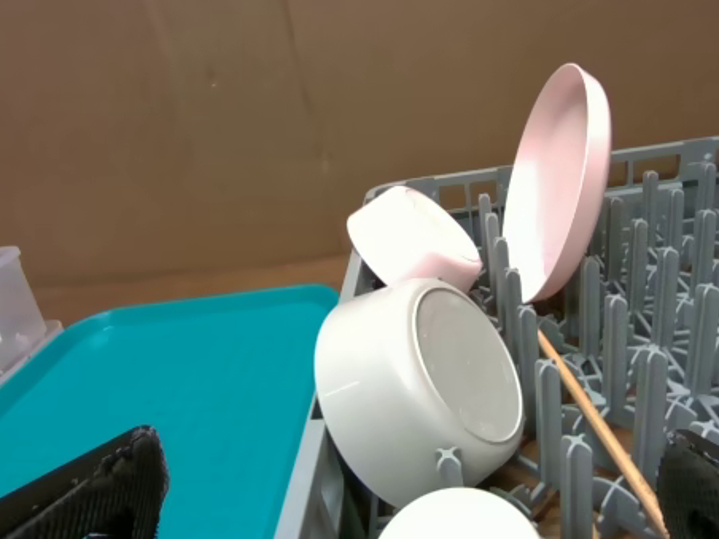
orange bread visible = no
bowl pixel = [422, 390]
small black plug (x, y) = small black plug not found
distance from camera to pixel [676, 428] = 11 inches
